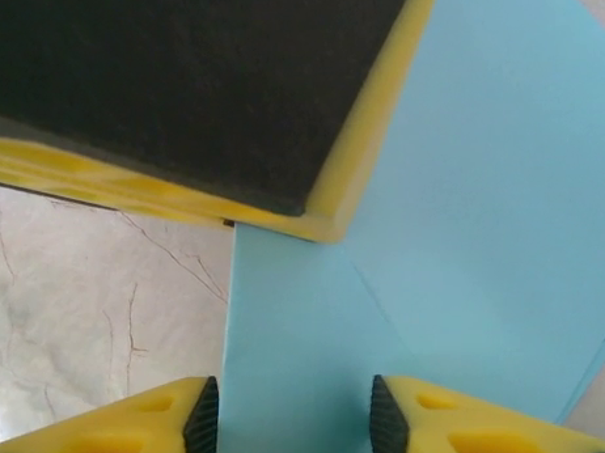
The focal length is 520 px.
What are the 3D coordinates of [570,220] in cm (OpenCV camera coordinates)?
(6.9, -0.2, 13.3)

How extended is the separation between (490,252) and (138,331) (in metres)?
0.090

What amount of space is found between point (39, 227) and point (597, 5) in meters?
0.184

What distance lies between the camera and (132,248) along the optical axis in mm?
136

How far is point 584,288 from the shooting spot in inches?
5.04

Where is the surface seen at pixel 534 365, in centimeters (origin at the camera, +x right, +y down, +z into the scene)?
(5.4, 3.2, 12.1)

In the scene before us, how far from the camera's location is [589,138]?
5.53 inches

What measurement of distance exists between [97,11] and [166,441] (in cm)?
5.6

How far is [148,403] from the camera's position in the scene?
0.263 ft

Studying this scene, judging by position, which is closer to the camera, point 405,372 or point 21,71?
point 21,71

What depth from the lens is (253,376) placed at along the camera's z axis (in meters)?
0.094

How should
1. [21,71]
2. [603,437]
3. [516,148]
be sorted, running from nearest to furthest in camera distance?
[21,71] < [603,437] < [516,148]

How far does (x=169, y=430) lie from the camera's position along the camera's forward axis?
72 millimetres

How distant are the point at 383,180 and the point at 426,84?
0.029 m

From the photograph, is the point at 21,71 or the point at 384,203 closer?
the point at 21,71

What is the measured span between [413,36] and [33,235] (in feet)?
0.392

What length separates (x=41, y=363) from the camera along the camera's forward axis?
0.409 feet

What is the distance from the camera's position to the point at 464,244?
12.9 cm

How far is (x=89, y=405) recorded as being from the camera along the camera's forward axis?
0.395ft

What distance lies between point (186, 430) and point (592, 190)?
0.118 m

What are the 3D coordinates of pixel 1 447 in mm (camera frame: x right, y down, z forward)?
(-40, 29, 67)

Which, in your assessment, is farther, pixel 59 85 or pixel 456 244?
pixel 456 244

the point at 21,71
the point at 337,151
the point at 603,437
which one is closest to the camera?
the point at 21,71
